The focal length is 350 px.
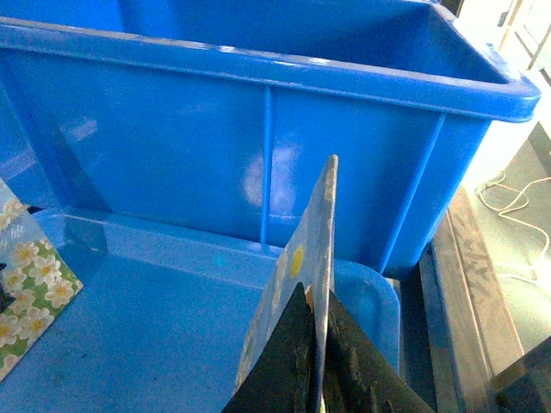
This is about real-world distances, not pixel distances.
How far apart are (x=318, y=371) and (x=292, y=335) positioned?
0.01m

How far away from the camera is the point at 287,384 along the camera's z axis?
0.210ft

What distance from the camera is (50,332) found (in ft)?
0.81

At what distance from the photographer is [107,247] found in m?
0.30

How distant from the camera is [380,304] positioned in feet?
0.80

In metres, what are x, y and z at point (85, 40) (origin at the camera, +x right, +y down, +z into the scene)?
(-0.114, -0.101, 0.197)

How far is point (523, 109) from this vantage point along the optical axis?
180 mm

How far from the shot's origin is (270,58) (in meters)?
0.19

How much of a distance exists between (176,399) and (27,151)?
218 mm

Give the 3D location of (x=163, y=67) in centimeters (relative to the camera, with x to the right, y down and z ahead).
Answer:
(-6.9, -8.4, 19.6)

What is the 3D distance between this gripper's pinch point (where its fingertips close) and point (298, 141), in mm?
134

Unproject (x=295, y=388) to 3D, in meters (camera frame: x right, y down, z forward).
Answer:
(0.002, 0.032, 0.064)

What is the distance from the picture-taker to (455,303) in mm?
246

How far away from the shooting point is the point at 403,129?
0.651 feet

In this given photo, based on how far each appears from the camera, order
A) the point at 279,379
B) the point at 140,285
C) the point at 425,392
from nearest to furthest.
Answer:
the point at 279,379 → the point at 425,392 → the point at 140,285

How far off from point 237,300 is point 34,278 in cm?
14.4

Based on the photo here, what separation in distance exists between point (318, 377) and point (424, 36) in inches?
18.21

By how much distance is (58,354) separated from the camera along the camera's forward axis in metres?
0.24

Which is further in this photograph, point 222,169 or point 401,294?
point 401,294

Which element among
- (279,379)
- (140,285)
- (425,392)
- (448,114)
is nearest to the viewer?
(279,379)

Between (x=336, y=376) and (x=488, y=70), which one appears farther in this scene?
(x=488, y=70)

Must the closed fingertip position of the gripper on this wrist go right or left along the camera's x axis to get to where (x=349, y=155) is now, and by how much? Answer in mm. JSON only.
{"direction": "right", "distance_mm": 33}

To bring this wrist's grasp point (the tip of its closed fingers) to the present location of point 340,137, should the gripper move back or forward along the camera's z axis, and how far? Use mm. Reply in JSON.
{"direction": "forward", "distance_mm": 108}

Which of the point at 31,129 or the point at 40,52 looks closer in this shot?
the point at 40,52

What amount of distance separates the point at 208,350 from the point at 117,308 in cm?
8.2

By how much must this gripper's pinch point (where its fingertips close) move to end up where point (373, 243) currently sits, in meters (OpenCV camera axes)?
(0.057, -0.002, 0.155)

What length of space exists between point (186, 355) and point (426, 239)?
194mm
